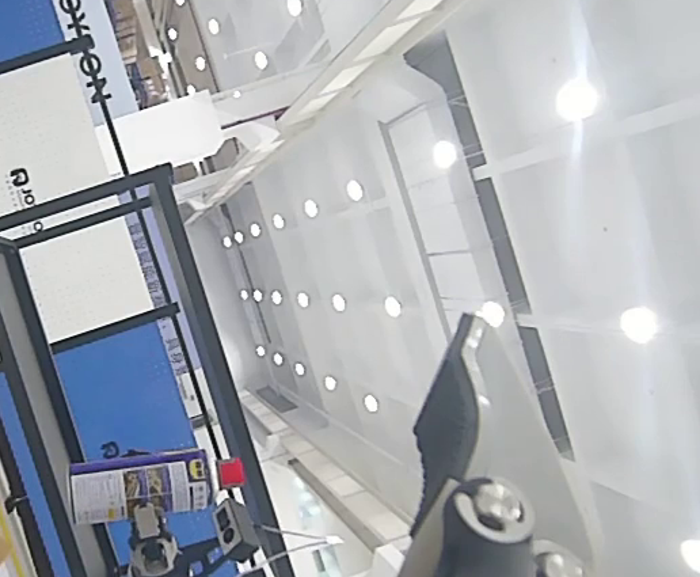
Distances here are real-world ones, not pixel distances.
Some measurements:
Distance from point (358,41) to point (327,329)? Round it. 3.0 m.
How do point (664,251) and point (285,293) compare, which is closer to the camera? Point (664,251).
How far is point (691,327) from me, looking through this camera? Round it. 5.0 m.
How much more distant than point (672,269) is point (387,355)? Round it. 2.0 m.
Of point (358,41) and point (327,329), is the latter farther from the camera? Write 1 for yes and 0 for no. 1
